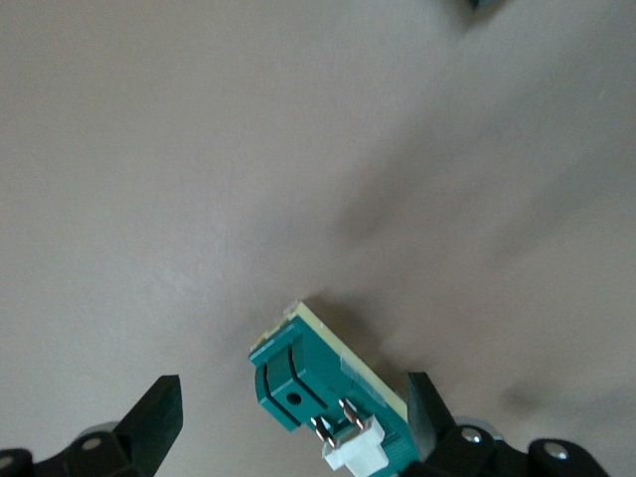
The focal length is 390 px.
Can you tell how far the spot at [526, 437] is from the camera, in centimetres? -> approximately 24.9 centimetres
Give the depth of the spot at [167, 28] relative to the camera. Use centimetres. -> approximately 20.5 centimetres
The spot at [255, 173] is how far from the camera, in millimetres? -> approximately 222 millimetres
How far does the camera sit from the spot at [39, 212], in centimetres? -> approximately 25.6 centimetres
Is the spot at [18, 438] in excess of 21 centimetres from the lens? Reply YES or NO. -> YES
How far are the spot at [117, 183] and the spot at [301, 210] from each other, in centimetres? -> approximately 11.8 centimetres
